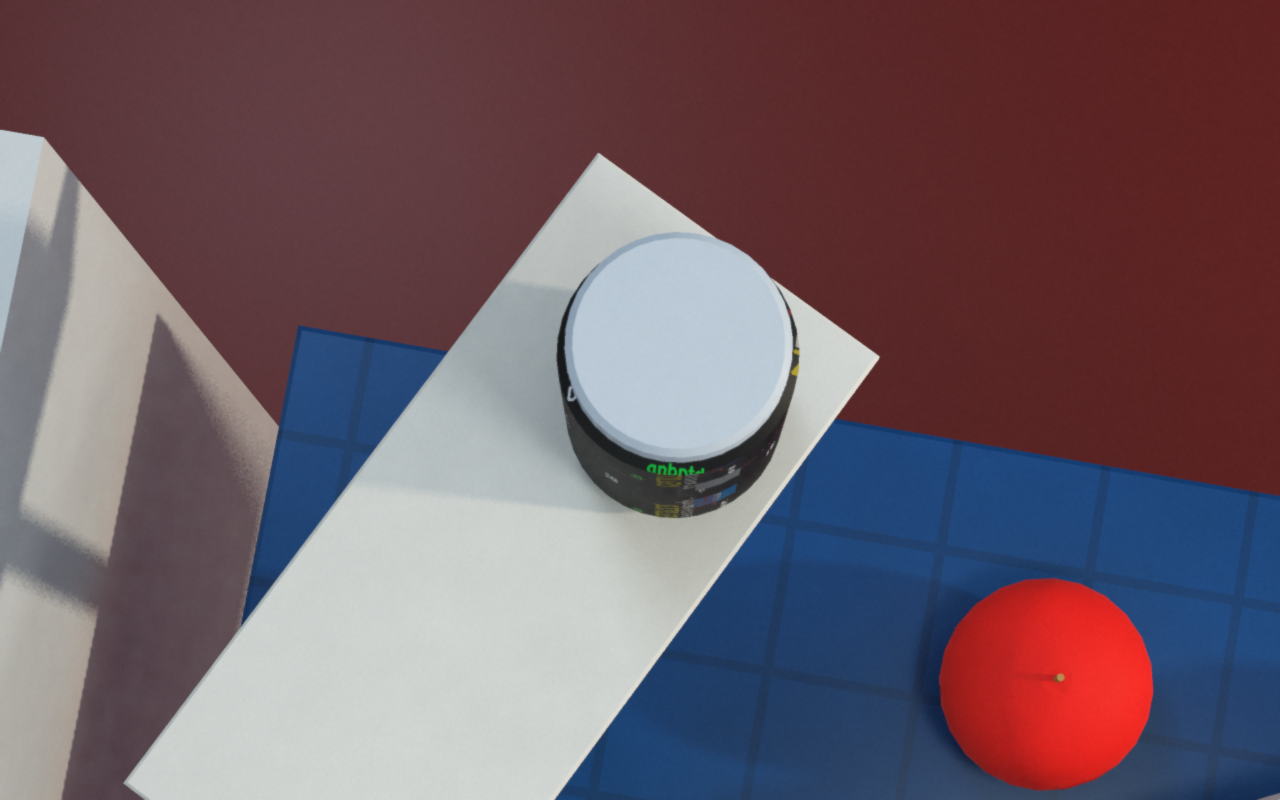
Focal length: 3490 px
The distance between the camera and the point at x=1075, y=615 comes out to 4.0 feet.
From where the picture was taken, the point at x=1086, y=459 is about 6.4 feet away.
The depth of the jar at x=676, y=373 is 3.0 feet.
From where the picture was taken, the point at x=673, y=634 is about 3.4 feet away.
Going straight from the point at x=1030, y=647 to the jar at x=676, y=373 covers 1.1 feet.
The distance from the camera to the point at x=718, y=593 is 4.2 feet.
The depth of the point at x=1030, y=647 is 4.0 feet.
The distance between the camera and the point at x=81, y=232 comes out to 3.8 feet.
